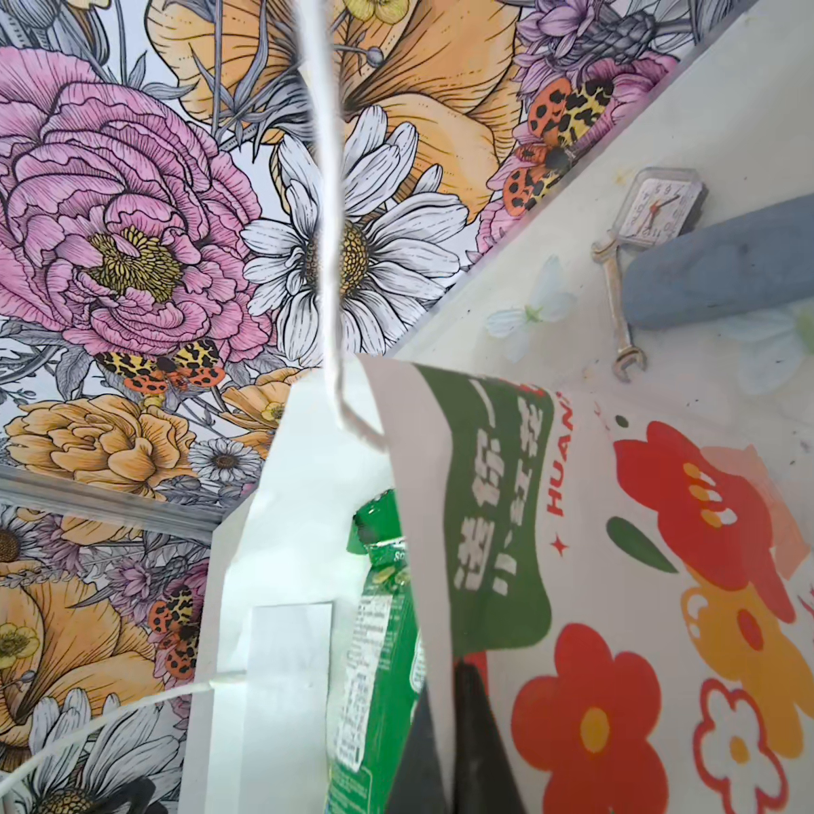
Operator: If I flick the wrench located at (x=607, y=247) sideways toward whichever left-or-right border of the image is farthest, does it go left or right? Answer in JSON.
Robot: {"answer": "left"}
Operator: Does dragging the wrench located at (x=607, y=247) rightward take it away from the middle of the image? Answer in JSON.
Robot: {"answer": "yes"}
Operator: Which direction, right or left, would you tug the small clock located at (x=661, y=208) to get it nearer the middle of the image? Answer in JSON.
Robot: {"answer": "left"}
